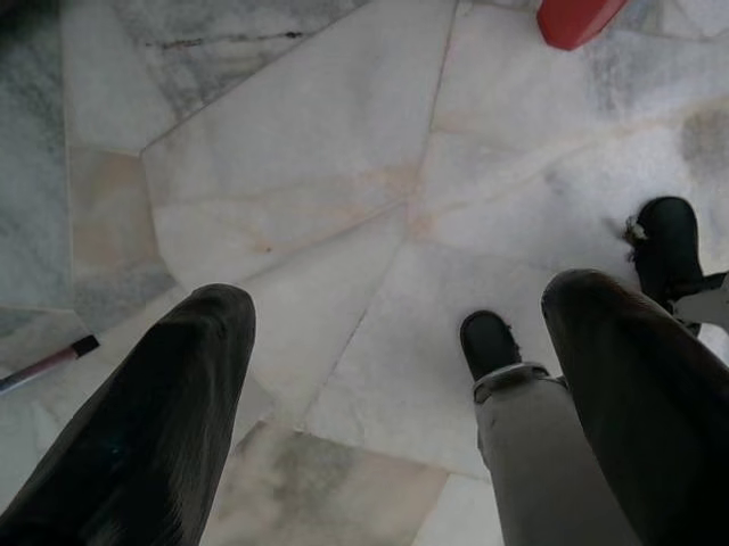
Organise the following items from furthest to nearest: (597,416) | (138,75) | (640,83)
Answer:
1. (138,75)
2. (640,83)
3. (597,416)

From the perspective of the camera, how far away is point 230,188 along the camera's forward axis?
64.5 centimetres

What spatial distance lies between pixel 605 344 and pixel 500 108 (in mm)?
577

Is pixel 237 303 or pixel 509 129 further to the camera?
pixel 509 129

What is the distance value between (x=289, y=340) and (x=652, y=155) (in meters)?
0.535

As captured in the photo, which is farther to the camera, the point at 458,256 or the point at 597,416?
the point at 458,256

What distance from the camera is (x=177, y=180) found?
0.652 meters

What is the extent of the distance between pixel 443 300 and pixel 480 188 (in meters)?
0.157

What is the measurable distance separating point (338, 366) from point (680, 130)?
53.8 cm

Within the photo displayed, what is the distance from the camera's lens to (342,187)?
2.059 ft

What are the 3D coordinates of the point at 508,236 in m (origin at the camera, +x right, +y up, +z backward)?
(0.184, 0.050, -0.612)

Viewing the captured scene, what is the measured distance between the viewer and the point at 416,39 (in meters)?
0.595

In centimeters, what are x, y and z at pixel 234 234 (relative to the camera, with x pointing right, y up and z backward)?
(-18.9, 5.5, -65.2)

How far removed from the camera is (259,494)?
2.271 ft

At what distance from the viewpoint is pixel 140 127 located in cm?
64.8

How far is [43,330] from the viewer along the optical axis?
0.702m

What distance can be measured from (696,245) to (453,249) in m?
0.292

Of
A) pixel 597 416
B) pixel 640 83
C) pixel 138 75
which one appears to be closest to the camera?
pixel 597 416

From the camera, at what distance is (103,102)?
2.131 ft

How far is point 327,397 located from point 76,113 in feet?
1.769

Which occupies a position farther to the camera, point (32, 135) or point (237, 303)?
point (32, 135)

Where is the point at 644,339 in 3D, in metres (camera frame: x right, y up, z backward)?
(0.042, -0.010, -0.070)

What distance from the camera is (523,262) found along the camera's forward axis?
61.3 centimetres
